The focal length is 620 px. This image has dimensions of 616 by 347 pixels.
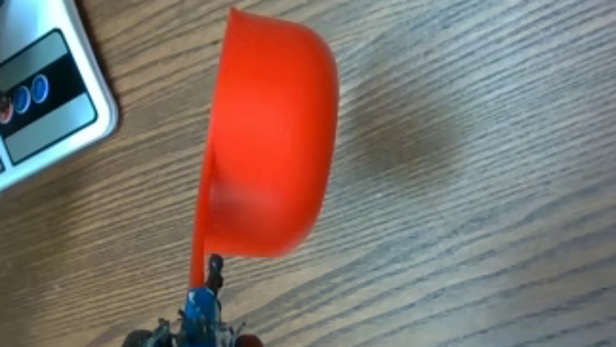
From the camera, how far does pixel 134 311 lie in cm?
33.4

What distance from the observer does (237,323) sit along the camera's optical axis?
1.034 feet

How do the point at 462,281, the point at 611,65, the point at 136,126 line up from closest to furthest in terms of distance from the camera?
the point at 611,65 → the point at 462,281 → the point at 136,126

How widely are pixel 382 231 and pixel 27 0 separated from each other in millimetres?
224

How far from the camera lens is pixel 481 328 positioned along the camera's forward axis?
28.1 cm

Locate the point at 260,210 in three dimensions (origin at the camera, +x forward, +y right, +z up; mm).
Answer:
(140, -11, -8)

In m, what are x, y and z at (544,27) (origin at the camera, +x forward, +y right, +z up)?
(0.267, 0.095, 0.060)

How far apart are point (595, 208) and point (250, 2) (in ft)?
0.578

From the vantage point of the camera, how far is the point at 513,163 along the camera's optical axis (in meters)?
0.273

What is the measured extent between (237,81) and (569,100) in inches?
6.96

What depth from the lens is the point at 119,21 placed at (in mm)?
327

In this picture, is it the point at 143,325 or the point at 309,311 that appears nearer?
the point at 309,311

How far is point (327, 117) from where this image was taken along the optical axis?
144mm

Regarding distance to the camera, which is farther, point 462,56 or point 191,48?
point 191,48

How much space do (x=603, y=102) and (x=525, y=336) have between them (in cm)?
10.0

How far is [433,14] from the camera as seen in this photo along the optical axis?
0.915 feet

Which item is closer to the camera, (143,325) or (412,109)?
(412,109)

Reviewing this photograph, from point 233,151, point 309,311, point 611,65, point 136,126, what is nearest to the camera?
point 233,151

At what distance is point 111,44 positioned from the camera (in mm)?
329

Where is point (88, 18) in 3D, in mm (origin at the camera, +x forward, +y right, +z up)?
(332, -124, 88)

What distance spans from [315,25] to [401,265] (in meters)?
0.118

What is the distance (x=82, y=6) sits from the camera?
333 mm

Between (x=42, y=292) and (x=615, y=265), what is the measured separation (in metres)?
0.292
